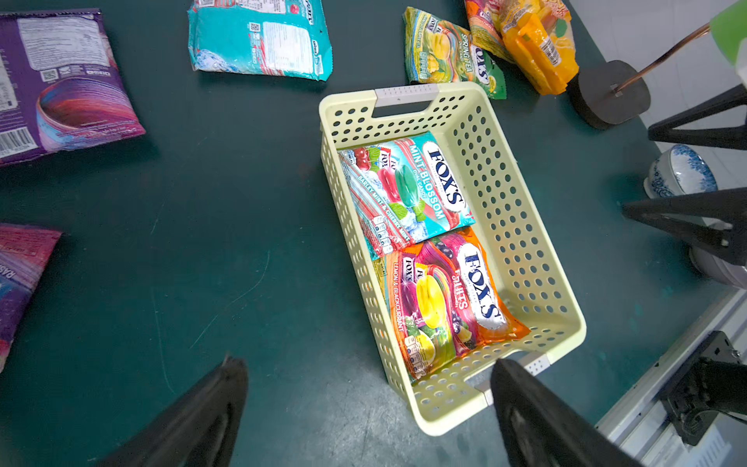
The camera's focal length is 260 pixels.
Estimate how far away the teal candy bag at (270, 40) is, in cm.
31.2
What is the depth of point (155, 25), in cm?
31.5
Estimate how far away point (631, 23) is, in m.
0.555
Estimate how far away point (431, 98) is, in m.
0.302
